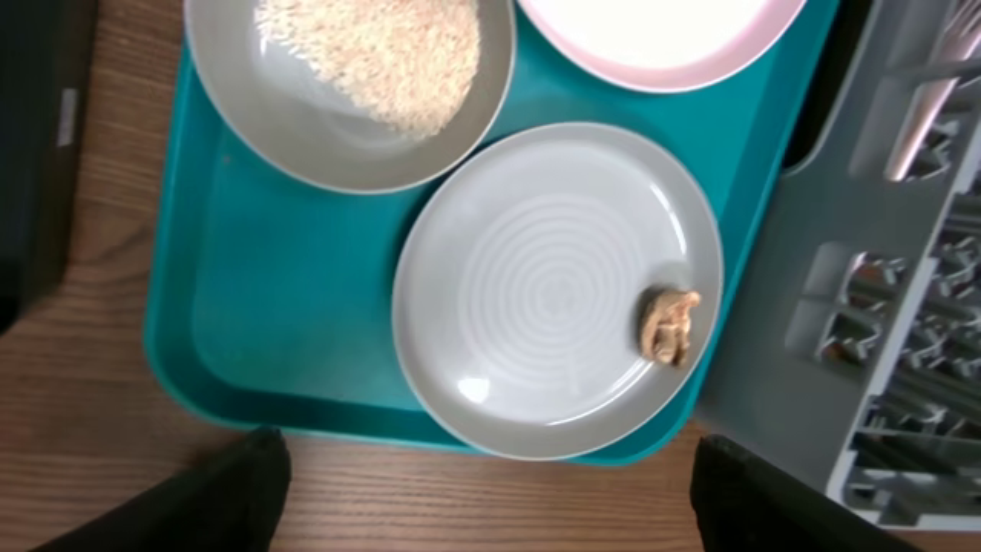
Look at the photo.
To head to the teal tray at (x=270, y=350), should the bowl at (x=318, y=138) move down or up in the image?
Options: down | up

down

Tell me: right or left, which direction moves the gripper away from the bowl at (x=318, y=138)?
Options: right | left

right

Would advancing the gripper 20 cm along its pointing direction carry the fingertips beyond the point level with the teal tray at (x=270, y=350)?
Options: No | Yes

Yes

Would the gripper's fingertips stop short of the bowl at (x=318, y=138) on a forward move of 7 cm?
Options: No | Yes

Yes

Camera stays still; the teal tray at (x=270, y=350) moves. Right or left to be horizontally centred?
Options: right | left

right

